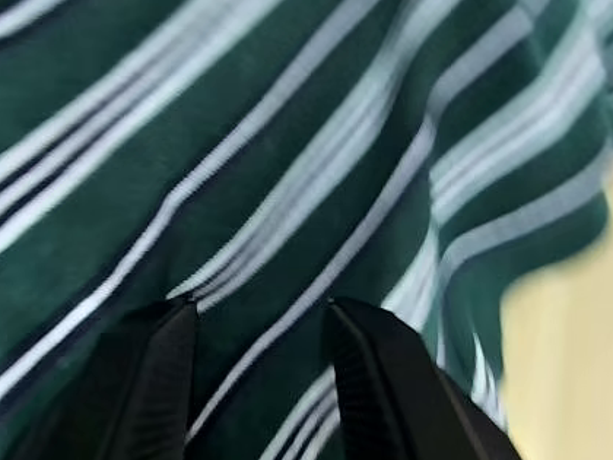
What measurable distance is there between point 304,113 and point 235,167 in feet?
0.072

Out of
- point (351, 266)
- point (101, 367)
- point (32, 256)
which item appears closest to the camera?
point (101, 367)

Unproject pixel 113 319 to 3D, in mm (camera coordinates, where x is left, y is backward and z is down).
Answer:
(39, -85, 18)

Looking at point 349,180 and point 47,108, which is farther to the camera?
point 349,180

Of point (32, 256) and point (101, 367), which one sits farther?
point (32, 256)

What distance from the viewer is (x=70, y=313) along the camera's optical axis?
8.5 centimetres

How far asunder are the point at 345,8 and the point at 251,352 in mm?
87

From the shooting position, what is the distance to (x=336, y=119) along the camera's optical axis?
0.372 feet

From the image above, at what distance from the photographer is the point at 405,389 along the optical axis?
2.51 inches

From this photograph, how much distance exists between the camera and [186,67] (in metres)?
0.097

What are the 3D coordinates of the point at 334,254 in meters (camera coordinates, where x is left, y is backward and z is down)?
(-0.007, -0.112, 0.006)

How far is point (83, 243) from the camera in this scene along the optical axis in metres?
0.087

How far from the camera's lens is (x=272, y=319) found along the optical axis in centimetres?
10.4

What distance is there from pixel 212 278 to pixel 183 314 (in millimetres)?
22

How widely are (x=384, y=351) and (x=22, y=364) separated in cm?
7.0

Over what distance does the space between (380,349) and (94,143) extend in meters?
0.069

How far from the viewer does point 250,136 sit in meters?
0.104

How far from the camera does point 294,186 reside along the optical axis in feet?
0.356

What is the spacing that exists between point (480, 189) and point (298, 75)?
7.0 centimetres

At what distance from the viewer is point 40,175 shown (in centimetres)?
8.5

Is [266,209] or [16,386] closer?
[16,386]

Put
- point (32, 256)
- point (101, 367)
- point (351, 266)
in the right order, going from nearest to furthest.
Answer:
point (101, 367) → point (32, 256) → point (351, 266)

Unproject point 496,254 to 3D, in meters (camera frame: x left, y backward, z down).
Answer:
(-0.059, -0.144, 0.008)
